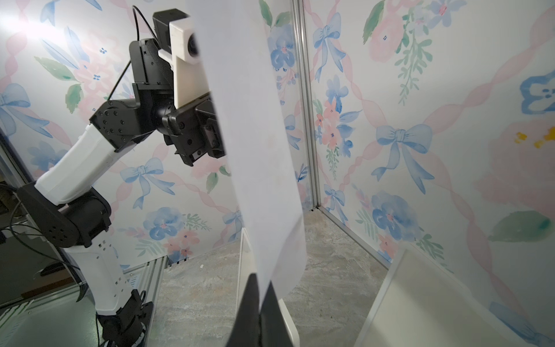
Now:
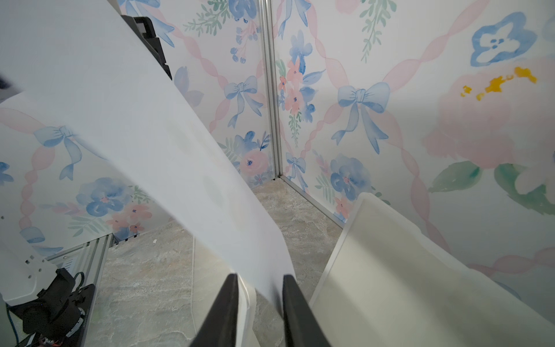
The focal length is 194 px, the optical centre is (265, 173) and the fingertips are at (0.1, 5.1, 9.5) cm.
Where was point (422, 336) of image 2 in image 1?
out of view
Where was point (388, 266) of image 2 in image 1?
[437, 324]
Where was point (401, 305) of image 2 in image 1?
out of view
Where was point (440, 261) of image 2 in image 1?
[494, 330]
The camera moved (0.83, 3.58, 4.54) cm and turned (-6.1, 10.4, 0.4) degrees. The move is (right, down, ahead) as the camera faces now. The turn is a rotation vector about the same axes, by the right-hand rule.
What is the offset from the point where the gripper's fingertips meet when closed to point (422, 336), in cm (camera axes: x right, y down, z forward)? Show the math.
In image 1: out of view, so can't triangulate
Depth by eye ≈ 22.4 cm
Right of the camera ≈ 18.2 cm
Down from the camera ≈ 17.5 cm
Offset = (right, down, depth) − fingertips = (18.2, 17.5, 22.4) − (0.1, 5.1, 9.5) = (18.1, 12.4, 12.9) cm
Would closing now pinch that exact spot? no
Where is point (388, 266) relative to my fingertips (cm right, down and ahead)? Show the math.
In image 1: (437, 324)
Lens distortion: small
Corrected for the turn = (437, 324) rotated by (6.1, -10.4, -0.4) degrees = (375, 277)
Disparity in x = 375 − 388 = -13 px
Pixels from centre = 375 − 265 = 110 px
Depth = (focal length × move right − pixels from centre × move ahead) ÷ disparity = (194 × 0.83 − 110 × 4.54) ÷ (-13) = (161.02 − 499.4) ÷ (-13) = -338.38 ÷ (-13) = 26.0 cm
Right of the camera ≈ 16.5 cm
Down from the camera ≈ 11.6 cm
Offset = (right, down, depth) − fingertips = (16.5, 11.6, 26.0) − (0.1, 5.1, 9.5) = (16.4, 6.5, 16.5) cm
Would closing now pinch that exact spot? no
